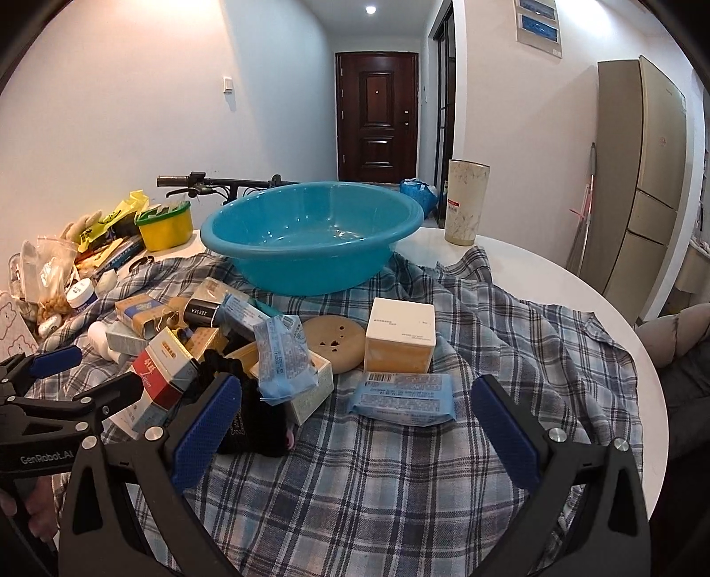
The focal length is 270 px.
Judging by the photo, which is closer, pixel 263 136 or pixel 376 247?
pixel 376 247

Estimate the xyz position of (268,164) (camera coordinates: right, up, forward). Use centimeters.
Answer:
(-60.0, 92.1, 168.7)

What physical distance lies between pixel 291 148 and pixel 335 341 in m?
2.244

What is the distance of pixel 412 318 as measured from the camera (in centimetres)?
24.1

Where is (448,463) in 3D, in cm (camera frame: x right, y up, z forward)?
(7.2, -12.6, 17.1)

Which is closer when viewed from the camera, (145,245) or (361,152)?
(145,245)

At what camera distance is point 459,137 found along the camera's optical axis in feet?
4.475

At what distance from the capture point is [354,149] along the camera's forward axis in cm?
374.2

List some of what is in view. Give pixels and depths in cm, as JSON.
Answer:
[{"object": "white round table", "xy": [555, 275], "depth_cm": 42.6}, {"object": "cream cube box", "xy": [400, 337], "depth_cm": 22.2}, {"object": "blue wet-wipe packet", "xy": [402, 397], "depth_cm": 20.7}, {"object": "round wooden disc", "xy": [333, 344], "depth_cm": 28.2}]

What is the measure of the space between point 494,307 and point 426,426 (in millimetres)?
198

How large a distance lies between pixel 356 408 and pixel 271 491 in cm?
9.9

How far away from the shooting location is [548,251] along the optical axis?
60.32 inches

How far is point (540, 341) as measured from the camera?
277 mm

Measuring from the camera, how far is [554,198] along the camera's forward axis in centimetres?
131.7

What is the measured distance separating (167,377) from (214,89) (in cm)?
141.7

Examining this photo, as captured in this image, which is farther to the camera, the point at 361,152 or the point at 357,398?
the point at 361,152

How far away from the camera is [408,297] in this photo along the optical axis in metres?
0.344

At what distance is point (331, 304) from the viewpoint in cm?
35.9
